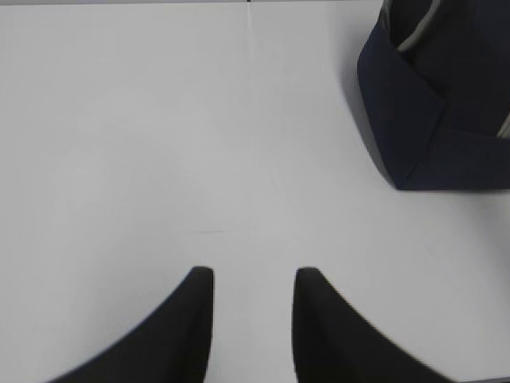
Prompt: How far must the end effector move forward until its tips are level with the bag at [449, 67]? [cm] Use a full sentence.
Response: The forward distance from the fingertips along the gripper's pointing direction to the bag at [449, 67] is 29.5cm.

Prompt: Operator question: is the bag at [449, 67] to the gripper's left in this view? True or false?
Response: False.

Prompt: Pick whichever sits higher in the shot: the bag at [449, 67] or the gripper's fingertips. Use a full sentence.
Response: The bag at [449, 67] is higher in the shot.

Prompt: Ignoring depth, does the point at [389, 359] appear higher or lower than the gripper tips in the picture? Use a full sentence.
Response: In the picture, the point at [389, 359] appears lower than the gripper tips.

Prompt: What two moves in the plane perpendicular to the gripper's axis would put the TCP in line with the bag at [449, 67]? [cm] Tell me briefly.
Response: You'd move 16.5cm to the right and 4.3cm up.

